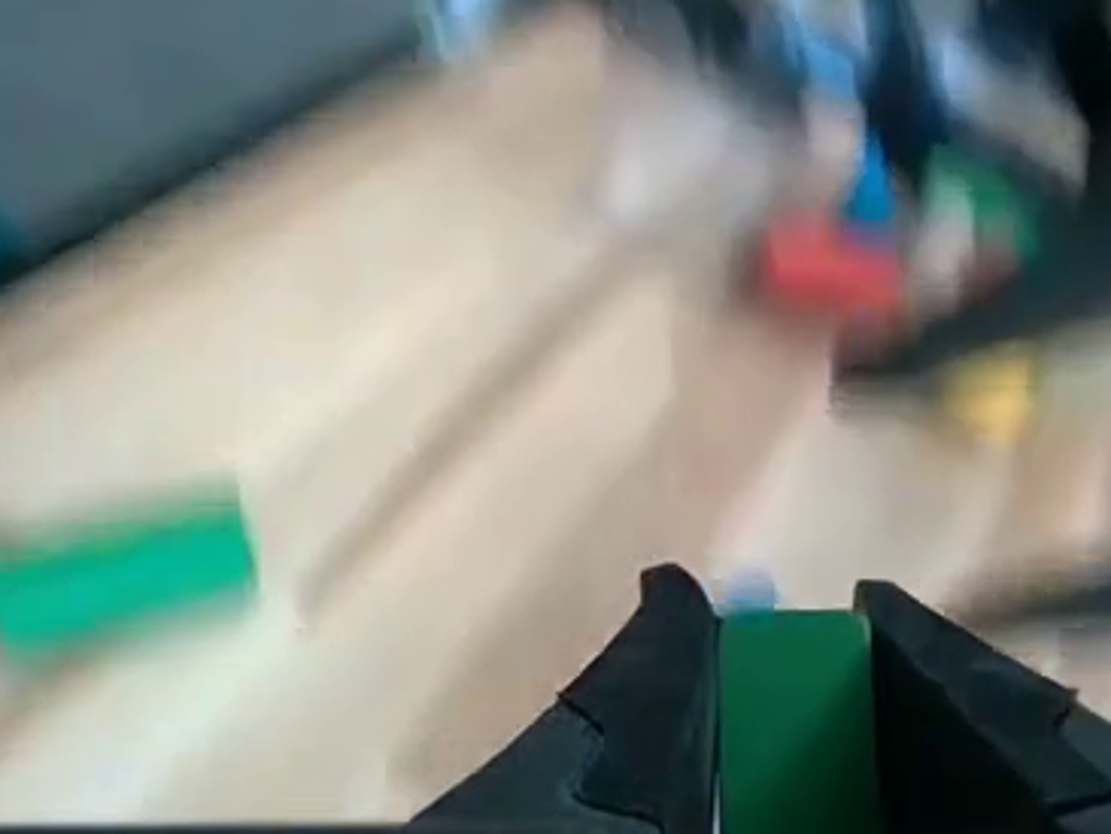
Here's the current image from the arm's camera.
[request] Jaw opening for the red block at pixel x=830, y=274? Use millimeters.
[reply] Probably around 40 millimeters.
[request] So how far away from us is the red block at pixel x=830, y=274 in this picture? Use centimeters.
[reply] Somewhere near 42.3 centimeters.
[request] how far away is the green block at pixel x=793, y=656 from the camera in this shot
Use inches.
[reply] About 3.6 inches.
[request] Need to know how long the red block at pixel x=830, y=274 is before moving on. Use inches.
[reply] close to 2.4 inches
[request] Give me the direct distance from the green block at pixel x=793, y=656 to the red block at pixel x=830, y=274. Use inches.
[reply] approx 13.7 inches
